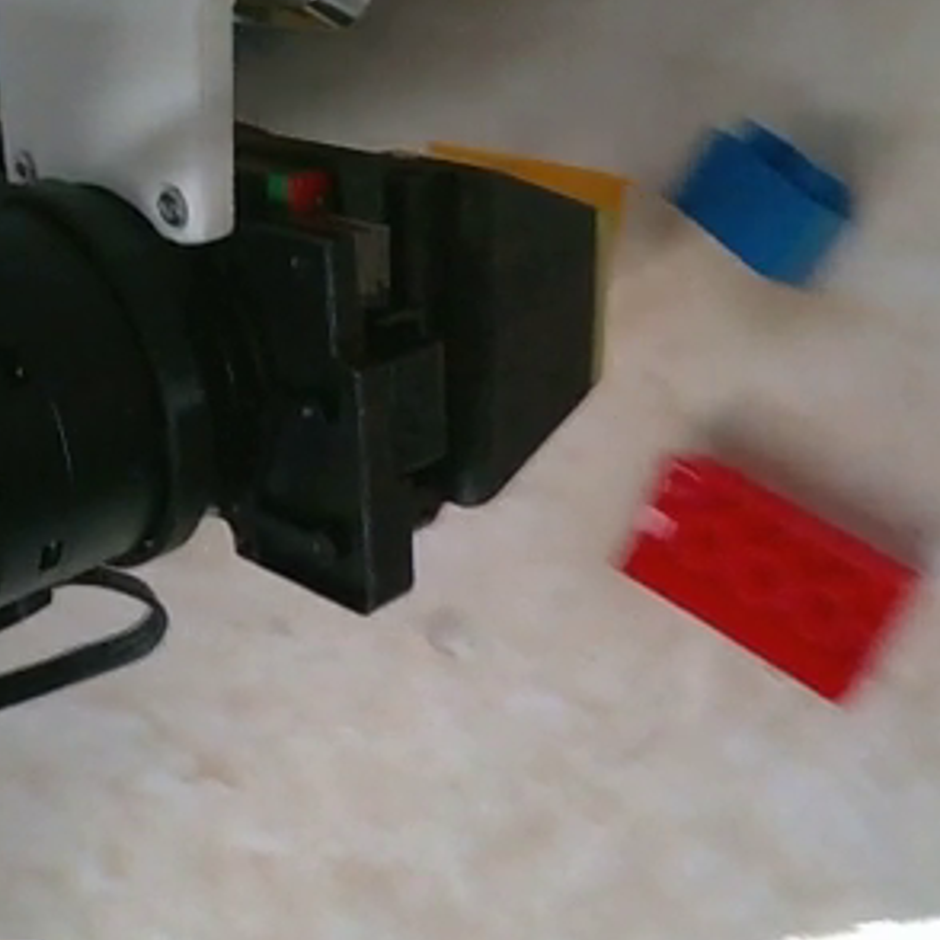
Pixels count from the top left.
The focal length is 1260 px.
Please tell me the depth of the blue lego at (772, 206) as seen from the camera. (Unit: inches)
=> about 11in
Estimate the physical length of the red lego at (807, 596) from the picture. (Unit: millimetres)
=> about 63mm
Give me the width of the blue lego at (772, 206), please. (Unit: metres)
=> about 0.04m
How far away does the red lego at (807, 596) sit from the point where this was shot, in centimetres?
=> about 28cm
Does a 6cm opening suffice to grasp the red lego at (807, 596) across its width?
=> yes
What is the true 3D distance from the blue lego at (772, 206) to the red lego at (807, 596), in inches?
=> about 3in
